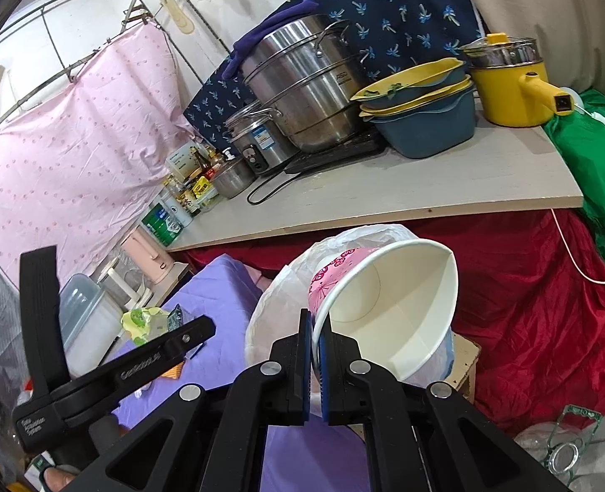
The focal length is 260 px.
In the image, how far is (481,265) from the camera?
431 millimetres

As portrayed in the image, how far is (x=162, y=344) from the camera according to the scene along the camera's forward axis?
12.5cm

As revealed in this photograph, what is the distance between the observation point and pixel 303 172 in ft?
2.353

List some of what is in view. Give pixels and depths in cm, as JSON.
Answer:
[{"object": "pink-and-white paper cup", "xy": [397, 307], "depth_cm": 15.1}, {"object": "bin", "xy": [271, 307], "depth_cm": 38.2}]

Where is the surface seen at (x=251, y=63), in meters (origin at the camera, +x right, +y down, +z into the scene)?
(-0.124, -0.422, 0.486)

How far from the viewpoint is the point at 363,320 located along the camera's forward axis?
0.159 m

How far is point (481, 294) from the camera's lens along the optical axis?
481mm

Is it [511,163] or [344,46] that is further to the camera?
[344,46]

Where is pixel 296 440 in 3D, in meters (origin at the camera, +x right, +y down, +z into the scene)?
(-0.009, 0.200, 0.214)

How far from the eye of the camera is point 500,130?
33.8cm

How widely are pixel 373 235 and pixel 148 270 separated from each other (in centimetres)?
99.5

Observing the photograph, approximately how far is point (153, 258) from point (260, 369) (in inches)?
42.24

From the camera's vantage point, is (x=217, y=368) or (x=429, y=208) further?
(x=217, y=368)

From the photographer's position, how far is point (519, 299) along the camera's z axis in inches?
16.97

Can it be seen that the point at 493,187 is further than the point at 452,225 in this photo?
No

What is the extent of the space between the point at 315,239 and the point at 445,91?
42.6cm

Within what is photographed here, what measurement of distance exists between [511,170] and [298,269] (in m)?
0.355

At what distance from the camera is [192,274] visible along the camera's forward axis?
3.055 ft
